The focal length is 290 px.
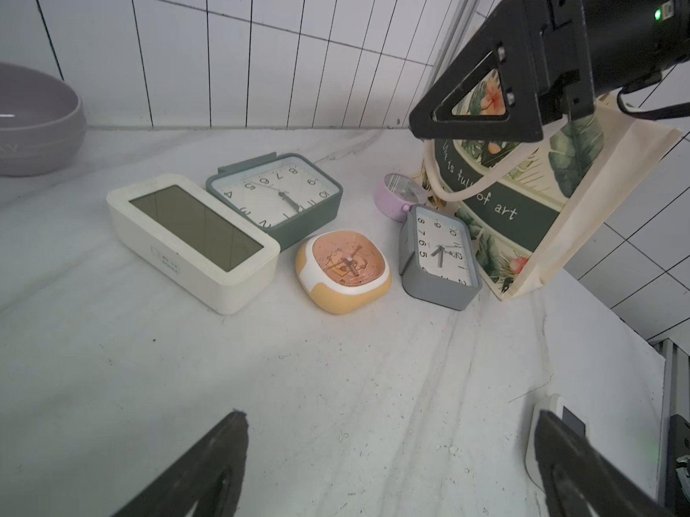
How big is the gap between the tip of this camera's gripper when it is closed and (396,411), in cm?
19.6

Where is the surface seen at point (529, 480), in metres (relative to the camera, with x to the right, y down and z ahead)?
(0.176, 0.198, 0.254)

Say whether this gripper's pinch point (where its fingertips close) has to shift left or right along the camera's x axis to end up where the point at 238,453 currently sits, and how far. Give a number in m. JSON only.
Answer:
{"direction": "left", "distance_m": 0.046}

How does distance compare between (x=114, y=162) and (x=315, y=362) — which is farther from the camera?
(x=114, y=162)

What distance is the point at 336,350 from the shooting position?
291 mm

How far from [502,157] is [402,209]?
6.05 inches

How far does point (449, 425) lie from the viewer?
0.886 feet

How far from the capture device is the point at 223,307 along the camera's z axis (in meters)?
0.27

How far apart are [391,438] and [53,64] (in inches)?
20.63

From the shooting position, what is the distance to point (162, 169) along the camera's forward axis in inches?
15.16

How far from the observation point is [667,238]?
447mm

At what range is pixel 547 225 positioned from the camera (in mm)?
339

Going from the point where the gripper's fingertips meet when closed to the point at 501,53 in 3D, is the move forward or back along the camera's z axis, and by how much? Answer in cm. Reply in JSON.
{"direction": "forward", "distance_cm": 4.8}

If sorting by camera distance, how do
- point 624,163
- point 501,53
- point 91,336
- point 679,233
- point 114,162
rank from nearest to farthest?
1. point 501,53
2. point 91,336
3. point 624,163
4. point 114,162
5. point 679,233

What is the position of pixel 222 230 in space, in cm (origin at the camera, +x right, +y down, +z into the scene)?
(-11.2, -2.4, 29.1)

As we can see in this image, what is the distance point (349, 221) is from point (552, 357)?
33.3cm

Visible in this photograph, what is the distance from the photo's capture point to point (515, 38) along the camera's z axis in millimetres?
135

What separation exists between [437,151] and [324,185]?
0.19 metres

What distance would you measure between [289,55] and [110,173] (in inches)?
12.52

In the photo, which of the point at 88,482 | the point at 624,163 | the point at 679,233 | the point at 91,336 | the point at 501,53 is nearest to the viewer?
the point at 501,53

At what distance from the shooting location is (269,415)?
0.24 meters

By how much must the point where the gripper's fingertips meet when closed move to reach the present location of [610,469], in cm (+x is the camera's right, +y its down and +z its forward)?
(5.0, -0.3, -3.3)

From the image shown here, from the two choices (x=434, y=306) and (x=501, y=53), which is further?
(x=434, y=306)

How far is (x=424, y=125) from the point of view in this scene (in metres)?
0.18

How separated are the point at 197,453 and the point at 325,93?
616 millimetres

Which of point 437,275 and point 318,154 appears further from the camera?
point 318,154

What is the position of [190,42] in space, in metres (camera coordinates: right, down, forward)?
(-0.204, -0.273, 0.426)
